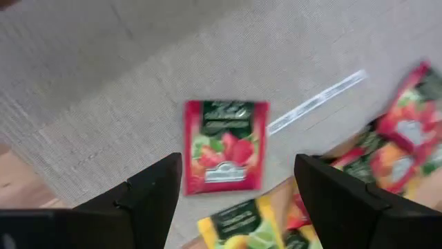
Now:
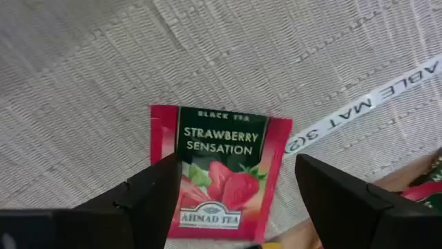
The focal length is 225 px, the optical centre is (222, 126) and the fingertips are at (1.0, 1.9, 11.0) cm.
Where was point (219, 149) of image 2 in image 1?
[227, 125]
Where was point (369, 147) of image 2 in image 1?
[322, 128]
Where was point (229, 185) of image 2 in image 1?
[236, 148]
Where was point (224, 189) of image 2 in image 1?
[233, 152]
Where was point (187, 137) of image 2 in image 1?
[207, 119]
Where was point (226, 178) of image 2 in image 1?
[233, 144]
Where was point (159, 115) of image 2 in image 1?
[190, 107]
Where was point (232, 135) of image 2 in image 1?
[234, 115]
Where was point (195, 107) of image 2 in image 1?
[211, 100]
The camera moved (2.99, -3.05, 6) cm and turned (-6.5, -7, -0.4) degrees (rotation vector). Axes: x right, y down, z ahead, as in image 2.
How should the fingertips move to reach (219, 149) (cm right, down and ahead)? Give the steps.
Match in image 1: (227, 125)
Lens distortion: small
With the camera's turn undone = (227, 125) rotated by (6.5, 7, 0.4) degrees = (255, 99)
Shift in y = 99 − 149 = -50 px
Pixels from centre = 99 − 126 = -27 px
Depth = (focal length × move down − pixels from centre × move ahead) ÷ shift = (225 × (-3.05) − (-27) × 6) ÷ (-50) = (-686.25 − (-162)) ÷ (-50) = -524.25 ÷ (-50) = 10.5 cm
Right of the camera = (x − centre x) × depth ÷ focal length = (219 − 222) × 10.5 ÷ 225 = -0.1 cm
Down from the camera = (y − centre y) × depth ÷ focal length = (149 − 126) × 10.5 ÷ 225 = 1.1 cm
Offset = (right, down, depth) − fingertips = (-0.1, 1.1, 10.5) − (1.0, 1.9, 11.0) = (-1.1, -0.8, -0.5) cm
Between the fingers? yes
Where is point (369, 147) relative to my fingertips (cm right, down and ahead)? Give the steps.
Match in image 1: (322, 128)
Lens distortion: small
With the camera's turn undone = (322, 128) rotated by (6.5, 7, 0.4) degrees = (358, 102)
Shift in y = 102 − 147 = -45 px
Pixels from centre = 102 − 126 = -24 px
Depth = (focal length × move down − pixels from centre × move ahead) ÷ shift = (225 × (-3.05) − (-24) × 6) ÷ (-45) = (-686.25 − (-144)) ÷ (-45) = -542.25 ÷ (-45) = 12.1 cm
Right of the camera = (x − centre x) × depth ÷ focal length = (369 − 222) × 12.1 ÷ 225 = 7.9 cm
Down from the camera = (y − centre y) × depth ÷ focal length = (147 − 126) × 12.1 ÷ 225 = 1.1 cm
Offset = (right, down, depth) − fingertips = (7.9, 1.1, 12.1) − (1.0, 1.9, 11.0) = (6.9, -0.8, 1.1) cm
Between the fingers? no
